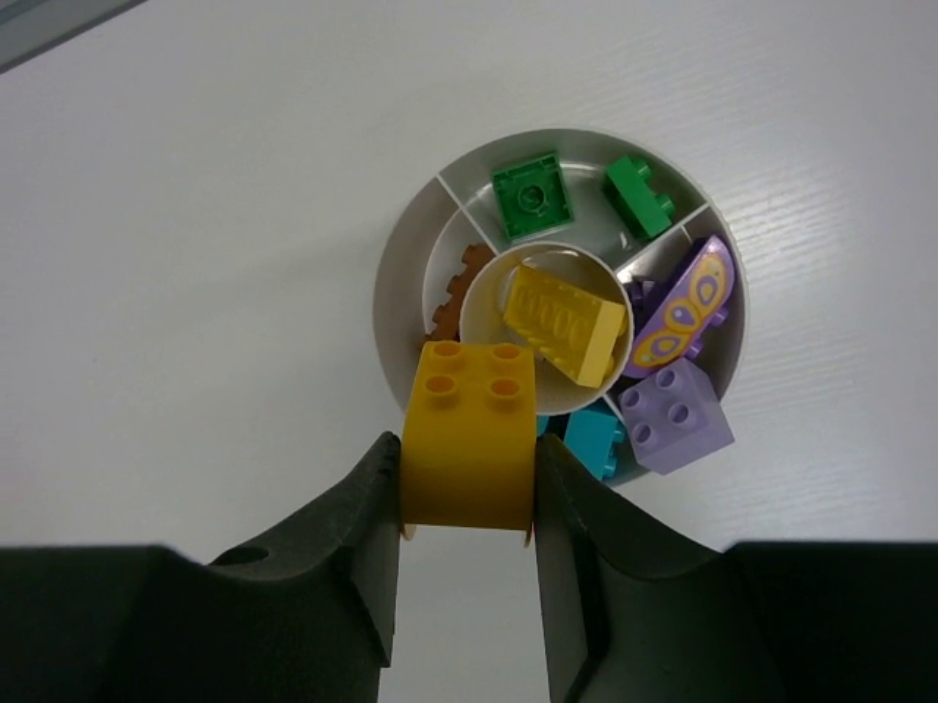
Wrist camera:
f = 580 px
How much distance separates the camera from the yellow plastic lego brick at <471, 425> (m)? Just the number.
0.141
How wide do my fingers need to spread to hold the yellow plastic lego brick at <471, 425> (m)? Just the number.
0.032
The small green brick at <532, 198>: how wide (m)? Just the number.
0.030
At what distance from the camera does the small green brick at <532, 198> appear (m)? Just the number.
0.254
